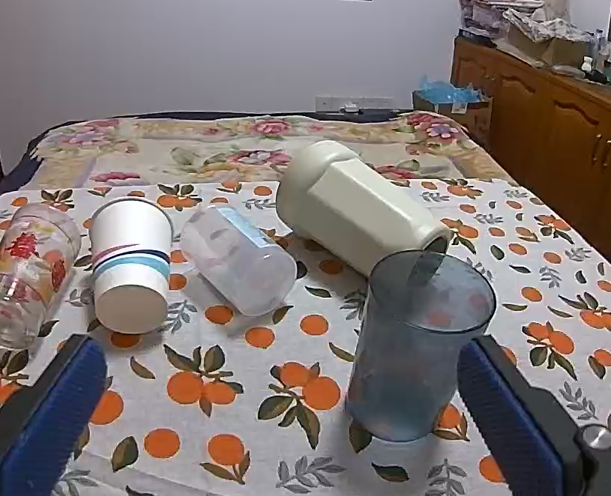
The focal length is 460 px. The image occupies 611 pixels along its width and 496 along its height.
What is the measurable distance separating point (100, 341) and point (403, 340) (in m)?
0.213

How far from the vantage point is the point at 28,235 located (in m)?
0.296

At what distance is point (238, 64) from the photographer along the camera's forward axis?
7.008 ft

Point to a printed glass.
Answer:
[24,272]

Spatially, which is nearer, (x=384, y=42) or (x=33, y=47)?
(x=33, y=47)

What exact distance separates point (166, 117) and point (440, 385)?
1.439 m

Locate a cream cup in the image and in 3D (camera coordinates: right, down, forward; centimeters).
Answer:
(354,213), at (3.8, -2.6, 35.6)

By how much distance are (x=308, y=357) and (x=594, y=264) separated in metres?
0.339

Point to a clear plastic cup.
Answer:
[239, 257]

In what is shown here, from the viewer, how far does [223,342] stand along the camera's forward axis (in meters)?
0.316

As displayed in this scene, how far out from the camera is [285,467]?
239 mm

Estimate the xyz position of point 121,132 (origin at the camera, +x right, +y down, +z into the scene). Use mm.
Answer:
(-558, -343, 1285)

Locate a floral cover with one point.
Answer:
[256,142]

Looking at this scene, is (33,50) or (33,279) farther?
(33,50)

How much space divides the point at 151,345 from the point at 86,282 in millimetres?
95

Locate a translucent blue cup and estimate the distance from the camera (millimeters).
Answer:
(411, 355), 212 millimeters

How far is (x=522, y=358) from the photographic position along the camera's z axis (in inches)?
12.57

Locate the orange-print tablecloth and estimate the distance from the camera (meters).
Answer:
(211,464), 0.235 meters

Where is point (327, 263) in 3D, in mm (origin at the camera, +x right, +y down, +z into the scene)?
(19, 14, 408)

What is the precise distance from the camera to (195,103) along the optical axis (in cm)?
219.9

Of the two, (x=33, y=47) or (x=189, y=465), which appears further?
(x=33, y=47)

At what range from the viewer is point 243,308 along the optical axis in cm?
32.6

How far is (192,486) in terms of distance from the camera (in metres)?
0.221
